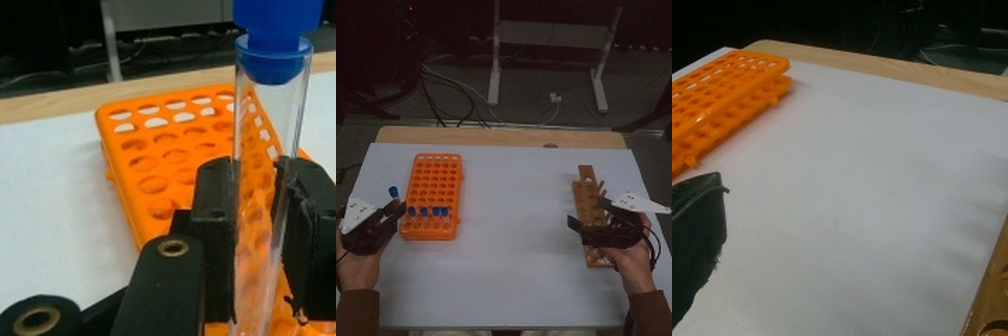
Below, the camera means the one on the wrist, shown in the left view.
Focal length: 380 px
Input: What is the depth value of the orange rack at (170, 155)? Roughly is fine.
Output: 26 centimetres
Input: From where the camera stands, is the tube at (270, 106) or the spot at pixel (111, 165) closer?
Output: the tube at (270, 106)
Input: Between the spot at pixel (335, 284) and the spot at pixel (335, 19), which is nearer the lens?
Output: the spot at pixel (335, 284)
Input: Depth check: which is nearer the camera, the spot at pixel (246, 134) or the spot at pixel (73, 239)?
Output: the spot at pixel (246, 134)
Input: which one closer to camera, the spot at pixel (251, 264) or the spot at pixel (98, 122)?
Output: the spot at pixel (251, 264)
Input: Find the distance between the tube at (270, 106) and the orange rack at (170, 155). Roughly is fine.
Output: 19 centimetres
